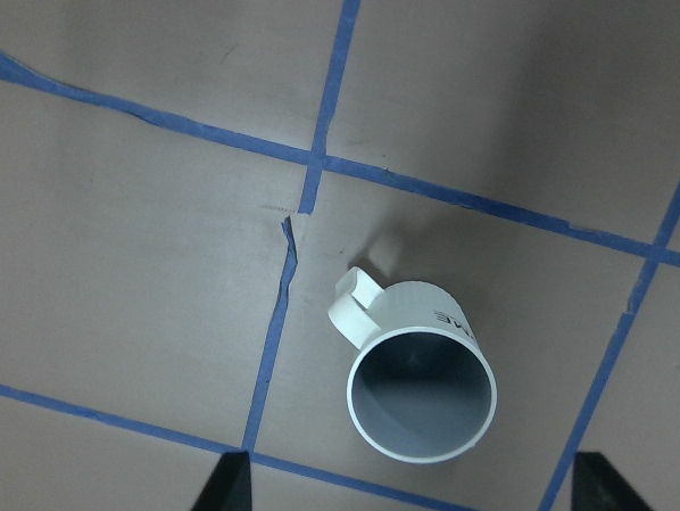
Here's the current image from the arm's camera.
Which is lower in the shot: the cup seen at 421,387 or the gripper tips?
The gripper tips.
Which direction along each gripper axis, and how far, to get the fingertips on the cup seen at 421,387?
2.6 cm right, then 4.4 cm down, then 20.6 cm forward.
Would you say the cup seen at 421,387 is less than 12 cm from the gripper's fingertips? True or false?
False.
